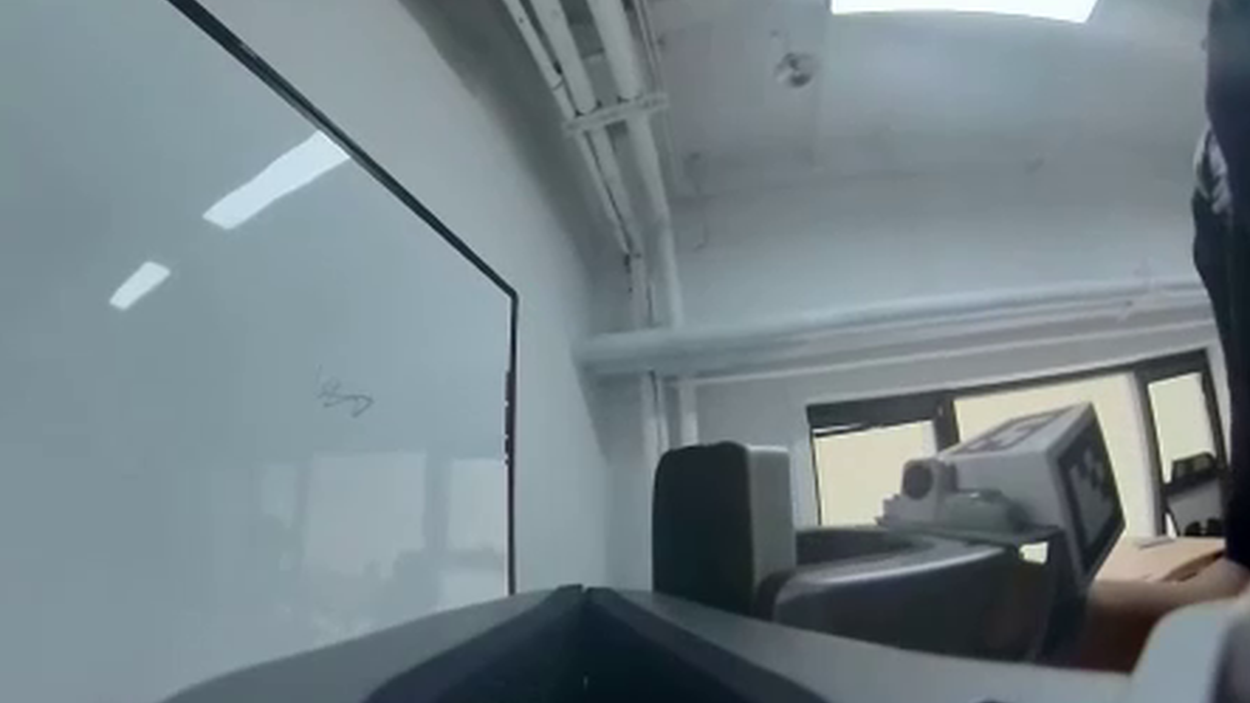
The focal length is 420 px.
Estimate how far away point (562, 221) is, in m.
2.081
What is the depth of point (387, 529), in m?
0.464
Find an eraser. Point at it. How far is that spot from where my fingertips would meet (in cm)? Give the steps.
Where the fingertips would meet: pixel (613, 573), depth ~ 11.0 cm
Eraser: pixel (715, 523), depth ~ 12.8 cm
Forward = object depth - fingertip depth = 12.8 - 11.0 = 1.8 cm
Right of the fingertips ~ 3.4 cm
Down from the fingertips ~ -0.7 cm
Total distance = sqrt(forward**2 + right**2 + down**2) = sqrt(1.8**2 + 3.4**2 + (-0.7)**2) = 3.9 cm
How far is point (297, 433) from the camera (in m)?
0.366
